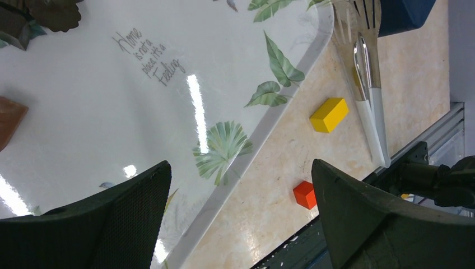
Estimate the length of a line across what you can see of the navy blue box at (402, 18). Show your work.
Physical span ≈ 6.1 cm
Endpoints: (381, 18), (426, 18)
Span in pixels = 426 − 381 = 45 px
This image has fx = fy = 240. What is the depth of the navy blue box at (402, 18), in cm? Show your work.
Distance = focal length × physical span ÷ span in pixels = 240 × 6.1 ÷ 45 = 32.5 cm
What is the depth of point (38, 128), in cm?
18.3
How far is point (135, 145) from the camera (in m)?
0.22
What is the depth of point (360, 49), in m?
0.37
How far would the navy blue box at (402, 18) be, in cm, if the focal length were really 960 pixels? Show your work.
Distance = focal length × physical span ÷ span in pixels = 960 × 6.1 ÷ 45 = 130.1 cm
